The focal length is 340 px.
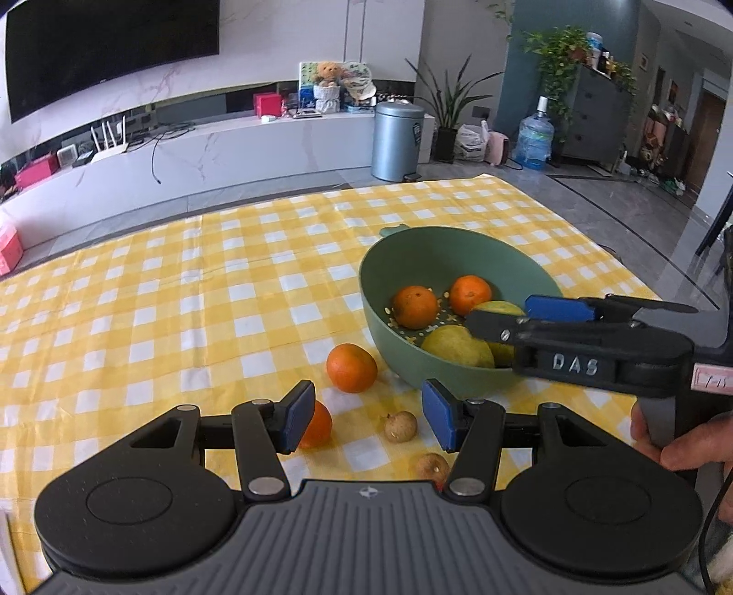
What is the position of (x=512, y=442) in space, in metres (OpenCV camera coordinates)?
(0.044, 0.042, 0.093)

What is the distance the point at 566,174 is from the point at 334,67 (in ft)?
6.485

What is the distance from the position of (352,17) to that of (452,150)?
41.56 inches

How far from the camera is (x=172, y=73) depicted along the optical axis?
3.982 feet

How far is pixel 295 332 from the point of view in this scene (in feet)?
1.124

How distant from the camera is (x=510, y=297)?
1.176ft

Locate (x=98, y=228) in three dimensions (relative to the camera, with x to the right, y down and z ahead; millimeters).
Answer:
(-1313, -380, 1249)

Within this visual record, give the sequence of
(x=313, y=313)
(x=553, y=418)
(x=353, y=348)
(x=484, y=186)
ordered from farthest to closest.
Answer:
(x=484, y=186) > (x=313, y=313) > (x=353, y=348) > (x=553, y=418)

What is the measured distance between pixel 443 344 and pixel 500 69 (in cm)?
260.8

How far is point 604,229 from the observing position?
5.335 feet

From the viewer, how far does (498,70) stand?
193.7cm

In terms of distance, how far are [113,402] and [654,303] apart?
45.3cm

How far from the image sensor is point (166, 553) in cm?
3.8

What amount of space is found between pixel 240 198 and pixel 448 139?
4.352 ft

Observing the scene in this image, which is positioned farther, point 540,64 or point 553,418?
point 540,64

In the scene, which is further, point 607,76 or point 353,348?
point 607,76

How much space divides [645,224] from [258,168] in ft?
8.623

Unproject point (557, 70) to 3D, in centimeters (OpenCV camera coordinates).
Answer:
(146.0, -182.2, 186.3)

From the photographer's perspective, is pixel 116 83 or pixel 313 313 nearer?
pixel 313 313

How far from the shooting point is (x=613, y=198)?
2119mm

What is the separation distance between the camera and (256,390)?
0.287 metres

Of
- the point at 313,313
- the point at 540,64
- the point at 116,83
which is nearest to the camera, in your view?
the point at 313,313

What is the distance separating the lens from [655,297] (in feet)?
1.464
